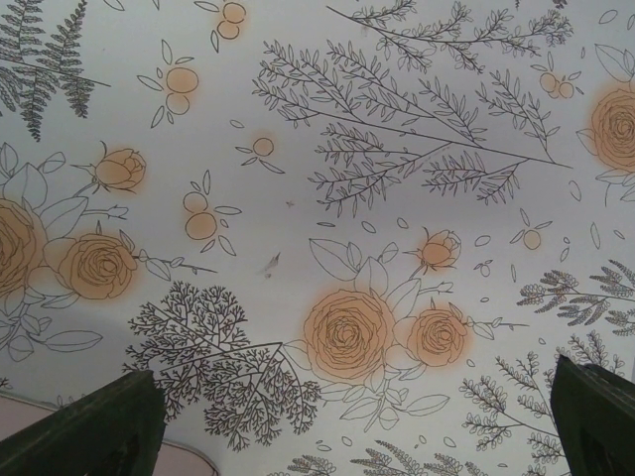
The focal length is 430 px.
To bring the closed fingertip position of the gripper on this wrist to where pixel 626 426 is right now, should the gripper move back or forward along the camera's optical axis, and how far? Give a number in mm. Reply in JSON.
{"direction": "back", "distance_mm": 27}

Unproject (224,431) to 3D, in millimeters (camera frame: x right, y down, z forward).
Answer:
(-38, 81, 180)

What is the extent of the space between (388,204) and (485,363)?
87 mm

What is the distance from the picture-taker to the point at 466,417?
0.189 m

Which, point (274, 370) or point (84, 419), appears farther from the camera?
point (274, 370)

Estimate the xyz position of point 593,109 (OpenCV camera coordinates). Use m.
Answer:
(0.138, -0.064, 0.200)

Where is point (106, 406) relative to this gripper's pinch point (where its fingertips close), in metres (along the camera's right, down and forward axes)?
(-0.049, -0.004, -0.014)

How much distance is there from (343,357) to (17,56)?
0.179 m

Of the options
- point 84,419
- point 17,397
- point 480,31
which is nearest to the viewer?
point 84,419

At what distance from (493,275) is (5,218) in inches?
8.09

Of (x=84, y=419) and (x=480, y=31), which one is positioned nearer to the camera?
(x=84, y=419)

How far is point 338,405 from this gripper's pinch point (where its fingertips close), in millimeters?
98

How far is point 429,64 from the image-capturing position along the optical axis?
0.193 m

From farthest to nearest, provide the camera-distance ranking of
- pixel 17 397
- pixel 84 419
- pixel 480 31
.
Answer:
pixel 480 31 > pixel 17 397 > pixel 84 419

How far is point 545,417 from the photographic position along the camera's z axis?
192 millimetres

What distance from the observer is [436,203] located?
0.629 ft

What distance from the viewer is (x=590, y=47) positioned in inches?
7.91

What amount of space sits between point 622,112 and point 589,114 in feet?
0.063

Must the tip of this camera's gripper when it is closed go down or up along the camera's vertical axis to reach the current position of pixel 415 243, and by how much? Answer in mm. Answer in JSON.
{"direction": "up", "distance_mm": 32}

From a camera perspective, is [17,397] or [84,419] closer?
[84,419]

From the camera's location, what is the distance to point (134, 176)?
181 mm

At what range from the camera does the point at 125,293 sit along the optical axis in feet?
0.588

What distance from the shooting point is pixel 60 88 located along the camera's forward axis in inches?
7.08

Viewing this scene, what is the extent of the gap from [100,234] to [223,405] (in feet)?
0.281

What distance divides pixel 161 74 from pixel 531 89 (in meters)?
0.169

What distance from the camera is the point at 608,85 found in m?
0.201

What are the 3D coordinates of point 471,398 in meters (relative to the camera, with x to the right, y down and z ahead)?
(0.071, 0.074, 0.190)
